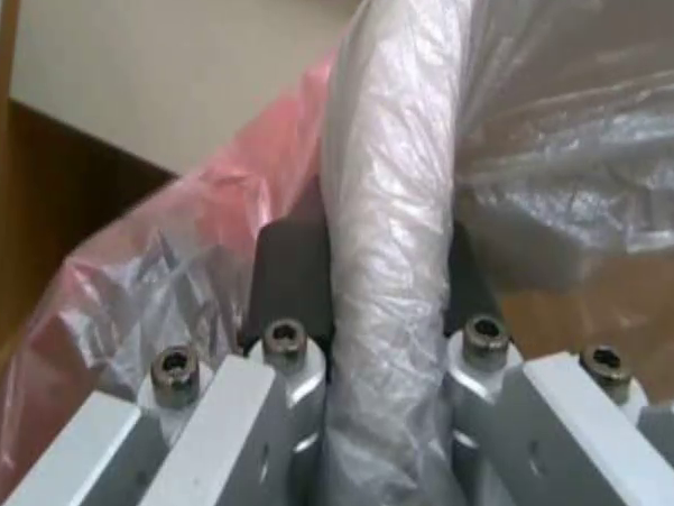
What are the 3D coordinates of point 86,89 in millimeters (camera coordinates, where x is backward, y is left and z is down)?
(-385, 184, -90)

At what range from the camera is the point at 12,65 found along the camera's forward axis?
0.378 meters

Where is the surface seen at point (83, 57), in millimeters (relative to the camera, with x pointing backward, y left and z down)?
(-377, 183, -105)

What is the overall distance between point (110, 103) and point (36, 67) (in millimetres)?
57

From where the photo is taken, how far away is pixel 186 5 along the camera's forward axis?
1.198ft

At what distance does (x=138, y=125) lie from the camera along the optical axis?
39.3 centimetres

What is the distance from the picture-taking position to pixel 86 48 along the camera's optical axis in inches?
14.76

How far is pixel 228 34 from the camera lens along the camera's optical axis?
1.222 ft

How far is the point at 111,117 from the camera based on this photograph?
392mm

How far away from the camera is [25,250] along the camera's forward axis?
0.488 metres

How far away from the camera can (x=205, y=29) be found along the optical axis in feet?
1.218

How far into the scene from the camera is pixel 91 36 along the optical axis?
0.372 m

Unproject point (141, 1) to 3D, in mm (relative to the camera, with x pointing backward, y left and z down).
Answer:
(-365, 136, -131)
